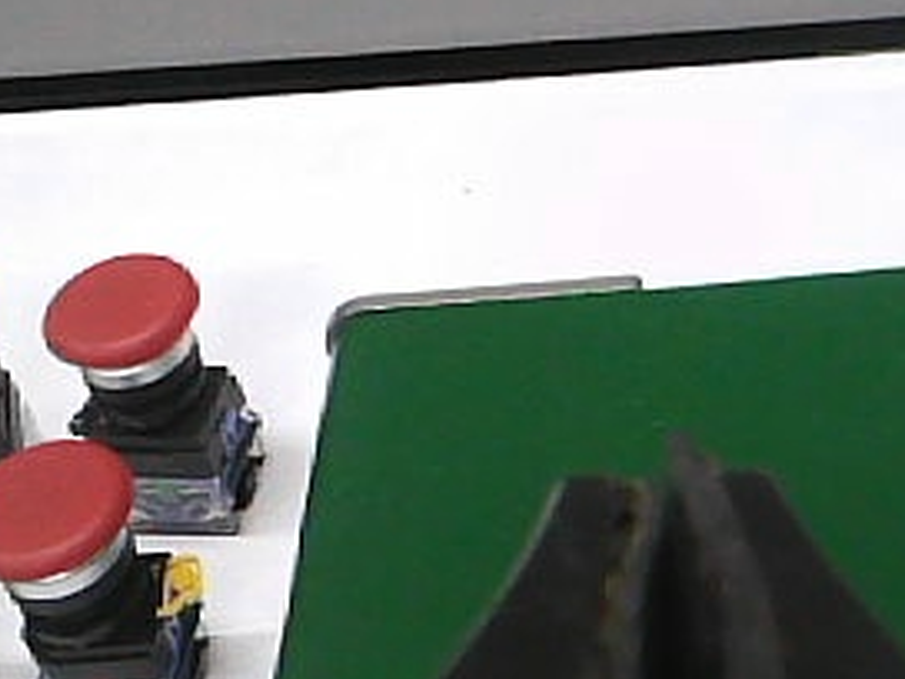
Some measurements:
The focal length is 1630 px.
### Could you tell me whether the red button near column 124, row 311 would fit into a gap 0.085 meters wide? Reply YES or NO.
YES

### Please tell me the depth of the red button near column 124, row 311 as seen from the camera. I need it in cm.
40.7

